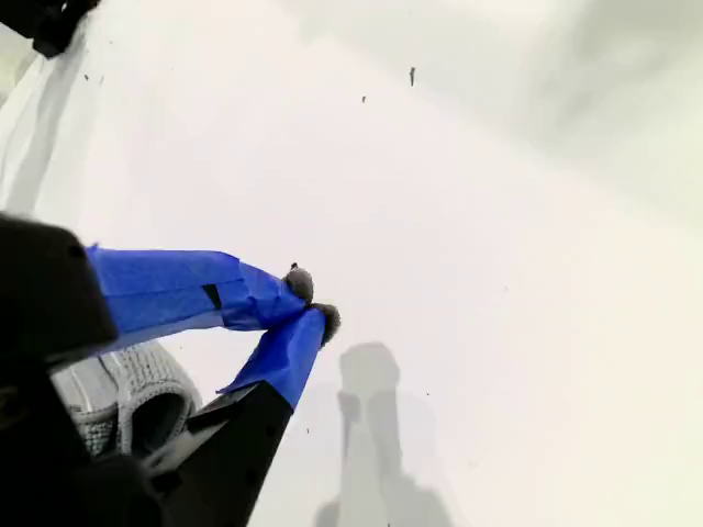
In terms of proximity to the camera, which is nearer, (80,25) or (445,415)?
(445,415)

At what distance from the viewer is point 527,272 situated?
13.9 centimetres

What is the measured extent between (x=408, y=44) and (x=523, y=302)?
12.4cm

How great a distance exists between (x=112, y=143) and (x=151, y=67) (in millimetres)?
64

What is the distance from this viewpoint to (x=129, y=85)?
0.38 metres

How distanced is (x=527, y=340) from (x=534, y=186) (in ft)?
0.15

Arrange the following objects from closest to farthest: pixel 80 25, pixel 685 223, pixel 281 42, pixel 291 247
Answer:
pixel 685 223, pixel 291 247, pixel 281 42, pixel 80 25

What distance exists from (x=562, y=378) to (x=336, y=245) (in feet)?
0.31

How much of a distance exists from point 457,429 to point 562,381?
0.03 m

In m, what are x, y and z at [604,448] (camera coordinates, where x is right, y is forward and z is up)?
(0.057, 0.114, -0.043)

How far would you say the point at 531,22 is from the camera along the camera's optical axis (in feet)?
0.55

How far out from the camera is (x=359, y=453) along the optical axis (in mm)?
151

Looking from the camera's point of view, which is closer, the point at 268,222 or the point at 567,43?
the point at 567,43

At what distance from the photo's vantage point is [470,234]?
0.507 feet

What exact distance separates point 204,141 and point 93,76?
246 millimetres

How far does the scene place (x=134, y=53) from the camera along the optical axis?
40.3cm

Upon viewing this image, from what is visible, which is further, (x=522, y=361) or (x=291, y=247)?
(x=291, y=247)

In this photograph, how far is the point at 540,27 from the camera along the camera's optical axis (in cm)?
16.4

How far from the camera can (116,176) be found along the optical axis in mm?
331

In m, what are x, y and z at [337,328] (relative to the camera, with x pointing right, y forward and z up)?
(-0.006, 0.173, -0.023)

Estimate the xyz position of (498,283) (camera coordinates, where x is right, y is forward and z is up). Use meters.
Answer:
(0.041, 0.143, -0.006)

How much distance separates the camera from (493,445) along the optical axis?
12.9 cm

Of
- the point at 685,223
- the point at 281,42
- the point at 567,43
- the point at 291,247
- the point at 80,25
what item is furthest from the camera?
the point at 80,25
